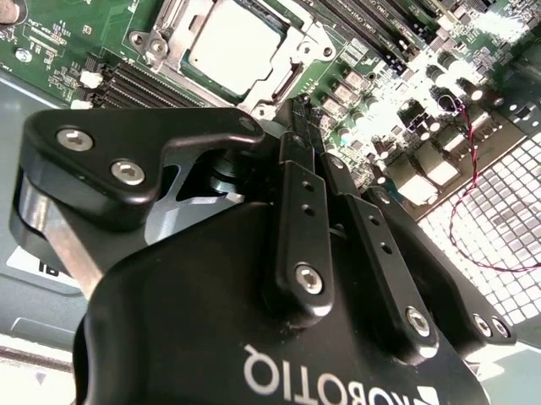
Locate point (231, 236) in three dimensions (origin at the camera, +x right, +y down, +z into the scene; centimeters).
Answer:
(-0.9, 0.9, 8.1)

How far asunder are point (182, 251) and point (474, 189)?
19.9 cm

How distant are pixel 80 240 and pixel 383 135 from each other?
0.672 feet

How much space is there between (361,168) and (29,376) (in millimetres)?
334

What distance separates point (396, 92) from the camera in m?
0.210

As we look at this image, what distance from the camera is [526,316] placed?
0.153 meters

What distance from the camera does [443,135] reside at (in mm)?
222

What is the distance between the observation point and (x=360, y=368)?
0.222ft

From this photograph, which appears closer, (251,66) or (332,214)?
(332,214)

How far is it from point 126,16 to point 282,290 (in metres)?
0.183

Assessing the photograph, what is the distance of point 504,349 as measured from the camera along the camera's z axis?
0.090 m

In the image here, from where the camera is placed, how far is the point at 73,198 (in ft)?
0.241

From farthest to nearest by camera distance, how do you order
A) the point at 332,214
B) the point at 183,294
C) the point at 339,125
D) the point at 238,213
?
1. the point at 339,125
2. the point at 332,214
3. the point at 238,213
4. the point at 183,294

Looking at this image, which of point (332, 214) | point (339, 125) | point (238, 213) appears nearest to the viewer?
point (238, 213)

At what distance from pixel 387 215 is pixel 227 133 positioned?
63 mm

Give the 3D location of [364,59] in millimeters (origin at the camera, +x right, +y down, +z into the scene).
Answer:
(57, -84, 196)

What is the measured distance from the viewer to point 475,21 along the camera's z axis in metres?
0.183

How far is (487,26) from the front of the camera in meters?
0.185

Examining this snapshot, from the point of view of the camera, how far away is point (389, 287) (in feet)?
0.262

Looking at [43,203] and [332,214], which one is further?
[332,214]

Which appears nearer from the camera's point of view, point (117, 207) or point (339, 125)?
point (117, 207)

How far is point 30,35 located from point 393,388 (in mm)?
238

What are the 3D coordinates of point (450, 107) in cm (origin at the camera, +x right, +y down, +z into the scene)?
(11.0, -5.7, 20.1)
